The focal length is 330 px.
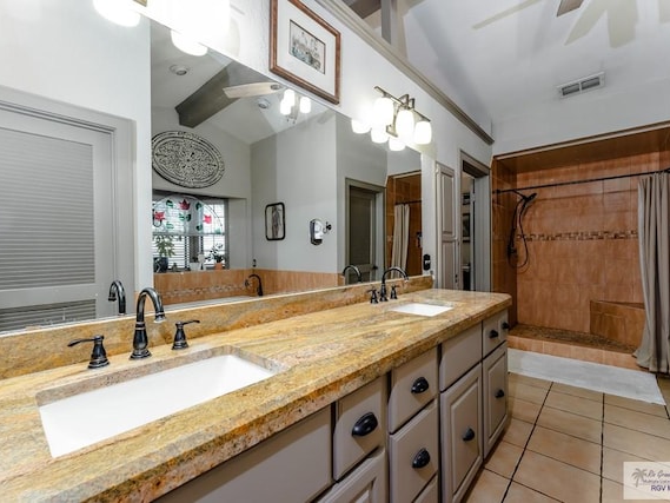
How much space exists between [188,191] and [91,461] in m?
0.88

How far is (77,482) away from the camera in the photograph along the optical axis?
1.37ft

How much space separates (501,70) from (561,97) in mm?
880

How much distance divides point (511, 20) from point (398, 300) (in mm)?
1947

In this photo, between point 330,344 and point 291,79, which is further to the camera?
point 291,79

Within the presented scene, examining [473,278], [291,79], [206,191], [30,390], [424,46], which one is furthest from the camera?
[473,278]

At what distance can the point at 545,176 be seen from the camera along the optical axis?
13.7 feet

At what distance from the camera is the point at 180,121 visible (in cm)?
114

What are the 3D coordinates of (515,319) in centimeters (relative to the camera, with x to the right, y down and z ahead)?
(225, 85, 416)

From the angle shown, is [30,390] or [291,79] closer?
[30,390]

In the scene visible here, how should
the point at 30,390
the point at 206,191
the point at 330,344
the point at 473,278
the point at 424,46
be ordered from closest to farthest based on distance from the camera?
the point at 30,390
the point at 330,344
the point at 206,191
the point at 424,46
the point at 473,278

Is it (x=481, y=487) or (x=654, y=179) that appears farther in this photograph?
(x=654, y=179)

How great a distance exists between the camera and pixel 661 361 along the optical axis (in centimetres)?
284

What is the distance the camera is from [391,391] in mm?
983

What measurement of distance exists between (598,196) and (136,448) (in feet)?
15.9

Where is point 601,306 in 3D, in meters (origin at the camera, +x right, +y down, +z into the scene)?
(2.95, 0.61, 3.69)

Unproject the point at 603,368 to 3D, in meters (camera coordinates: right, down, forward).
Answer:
(2.45, 1.06, 3.04)

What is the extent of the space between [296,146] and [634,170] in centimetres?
407

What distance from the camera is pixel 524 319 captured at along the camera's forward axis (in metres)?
4.31

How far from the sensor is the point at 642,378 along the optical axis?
2.78 metres

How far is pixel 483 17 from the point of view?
211 cm

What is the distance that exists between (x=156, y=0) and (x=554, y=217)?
14.8 ft

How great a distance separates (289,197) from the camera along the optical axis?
4.97ft
